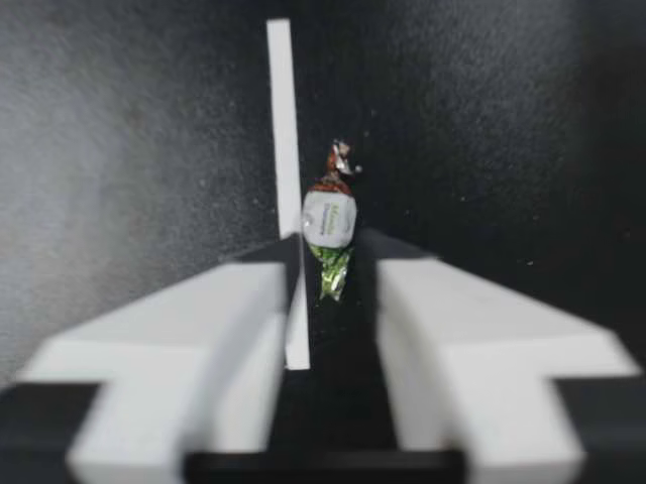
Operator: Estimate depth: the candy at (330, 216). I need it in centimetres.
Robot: 25.0 cm
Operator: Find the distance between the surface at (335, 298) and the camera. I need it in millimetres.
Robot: 252 mm
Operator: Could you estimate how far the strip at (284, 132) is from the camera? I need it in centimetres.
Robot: 26.2 cm
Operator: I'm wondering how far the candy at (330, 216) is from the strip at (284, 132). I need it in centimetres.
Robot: 4.1 cm
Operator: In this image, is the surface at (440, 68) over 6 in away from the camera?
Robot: Yes
